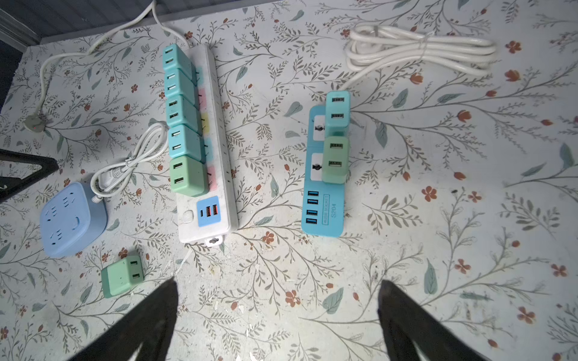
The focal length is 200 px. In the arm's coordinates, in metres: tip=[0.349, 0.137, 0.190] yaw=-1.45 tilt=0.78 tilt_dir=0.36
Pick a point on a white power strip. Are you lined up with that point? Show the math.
White power strip: at (219, 175)
Going straight down, the gripper lands at: (308, 257)
Gap right in the picture ~ -0.116 m
Gap up in the picture ~ 0.103 m
Picture right, in the arm's axes = (cos(yaw), sin(yaw)) = (cos(-1.45), sin(-1.45)) = (0.121, -0.993)
Picture up, in the arm's axes = (-sin(yaw), cos(yaw)) = (0.993, 0.121)
Move = gap right * picture right + gap up * picture up = -0.116 * (0.121, -0.993) + 0.103 * (0.993, 0.121) = (0.088, 0.128) m
New position = tip + move = (0.349, 0.137) + (0.088, 0.128) = (0.437, 0.265) m
Length of the move = sqrt(0.088**2 + 0.128**2) = 0.155 m
Lined up (within 0.02 m)? 0.155 >= 0.02, so no
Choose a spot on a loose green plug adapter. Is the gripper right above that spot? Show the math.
Loose green plug adapter: at (122, 274)
Going straight down, the gripper lands at: (308, 257)
Gap right in the picture ~ -0.273 m
Gap up in the picture ~ -0.024 m
Picture right, in the arm's axes = (cos(yaw), sin(yaw)) = (cos(-1.45), sin(-1.45)) = (0.121, -0.993)
Picture up, in the arm's axes = (-sin(yaw), cos(yaw)) = (0.993, 0.121)
Move = gap right * picture right + gap up * picture up = -0.273 * (0.121, -0.993) + (-0.024) * (0.993, 0.121) = (-0.057, 0.268) m
New position = tip + move = (0.349, 0.137) + (-0.057, 0.268) = (0.292, 0.405) m
Length of the move = sqrt((-0.057)**2 + 0.268**2) = 0.274 m
Lined up (within 0.02 m)? 0.274 >= 0.02, so no
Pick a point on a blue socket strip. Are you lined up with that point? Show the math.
Blue socket strip: at (324, 215)
Going straight down, the gripper lands at: (308, 257)
Gap right in the picture ~ 0.024 m
Gap up in the picture ~ 0.046 m
Picture right, in the arm's axes = (cos(yaw), sin(yaw)) = (cos(-1.45), sin(-1.45)) = (0.121, -0.993)
Picture up, in the arm's axes = (-sin(yaw), cos(yaw)) = (0.993, 0.121)
Move = gap right * picture right + gap up * picture up = 0.024 * (0.121, -0.993) + 0.046 * (0.993, 0.121) = (0.049, -0.018) m
New position = tip + move = (0.349, 0.137) + (0.049, -0.018) = (0.398, 0.119) m
Length of the move = sqrt(0.049**2 + (-0.018)**2) = 0.052 m
Lined up (within 0.02 m)? 0.052 >= 0.02, so no
